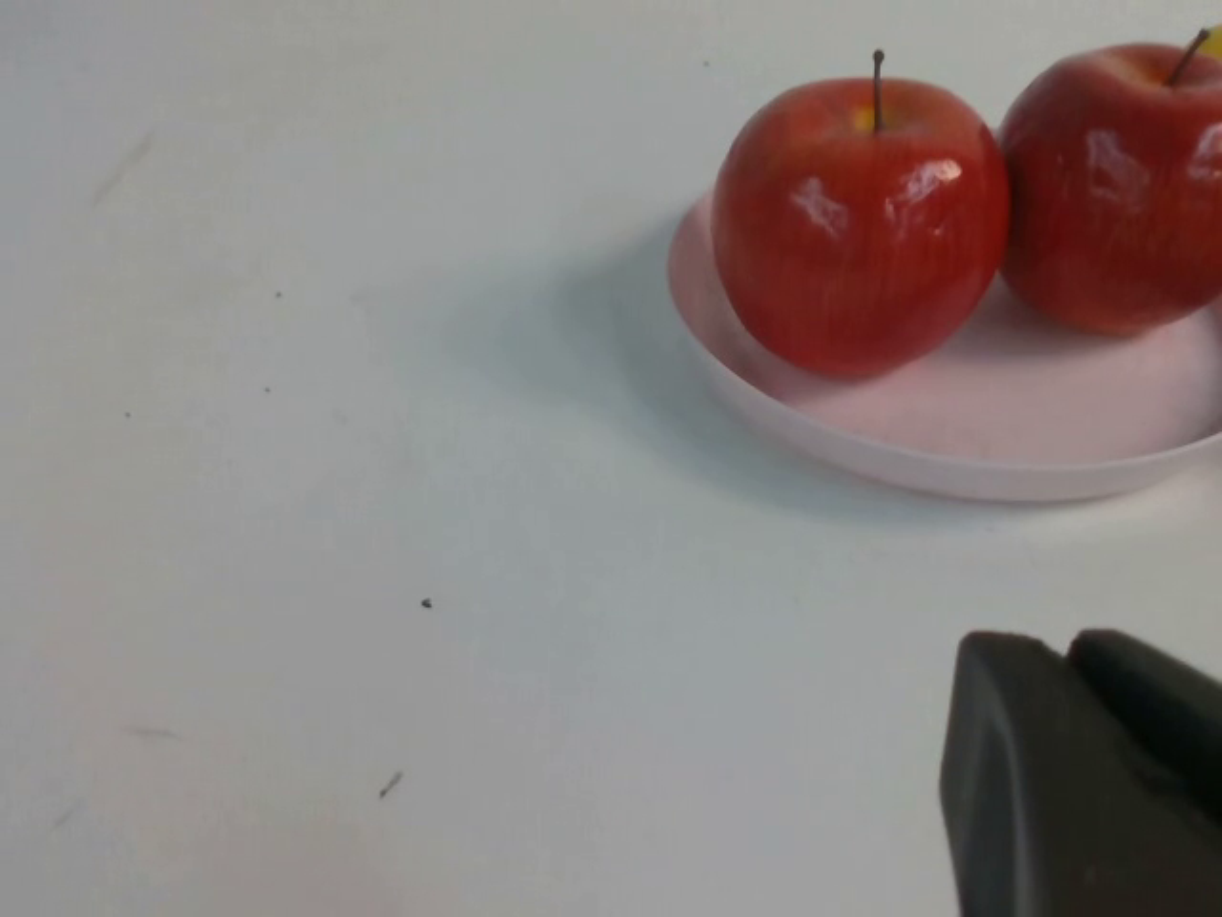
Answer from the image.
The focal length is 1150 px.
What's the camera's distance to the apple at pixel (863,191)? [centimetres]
28.8 centimetres
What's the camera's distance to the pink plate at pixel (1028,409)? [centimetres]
32.8 centimetres
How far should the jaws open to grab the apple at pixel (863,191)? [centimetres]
7.9 centimetres
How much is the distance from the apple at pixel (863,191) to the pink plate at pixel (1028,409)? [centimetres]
8.5 centimetres
